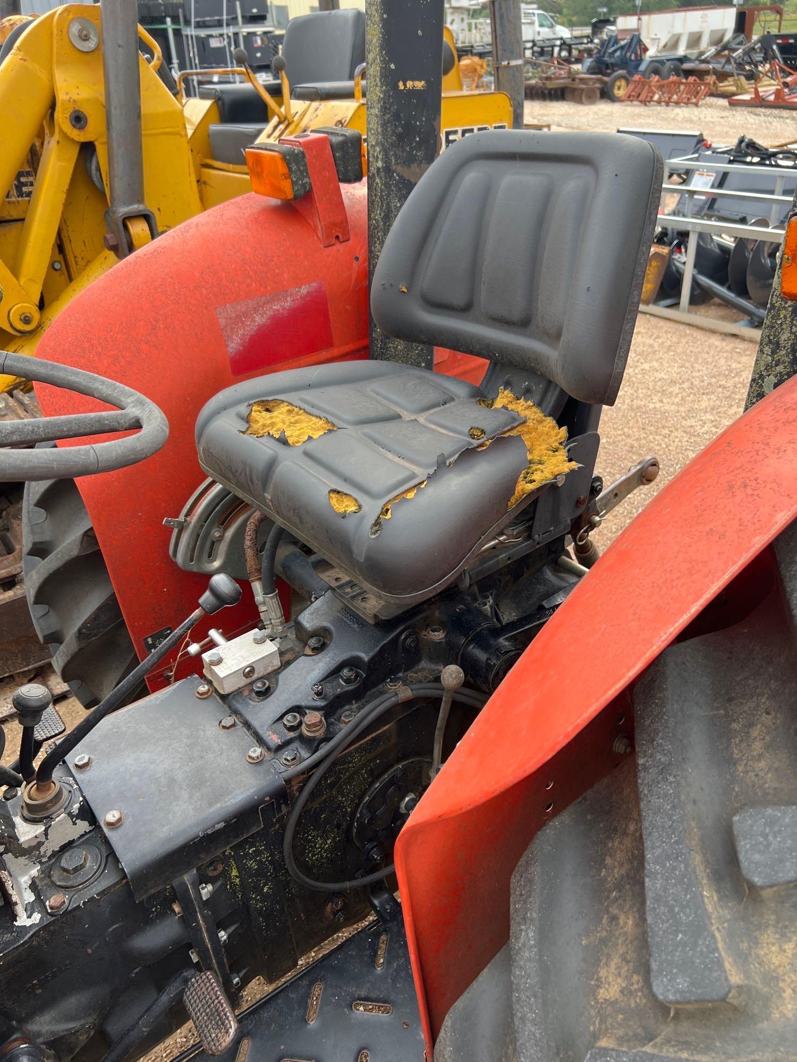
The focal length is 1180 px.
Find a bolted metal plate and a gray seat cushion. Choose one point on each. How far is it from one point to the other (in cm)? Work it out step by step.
Bolted metal plate: pixel (173, 782), depth ≈ 145.6 cm
Gray seat cushion: pixel (372, 466), depth ≈ 159.4 cm
Difference across the image ≈ 46.5 cm
Depth difference = 159.4 − 145.6 = 13.8 cm
Distance = √(difference across the image² + depth difference²) = √(46.5² + 13.8²) = 48.5 cm
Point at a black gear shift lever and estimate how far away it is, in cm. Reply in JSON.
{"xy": [117, 695], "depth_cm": 142.6}
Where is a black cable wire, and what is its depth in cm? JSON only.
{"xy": [329, 759], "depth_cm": 151.8}
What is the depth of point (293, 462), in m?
1.628
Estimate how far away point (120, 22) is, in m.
2.345
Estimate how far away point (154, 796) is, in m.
1.437
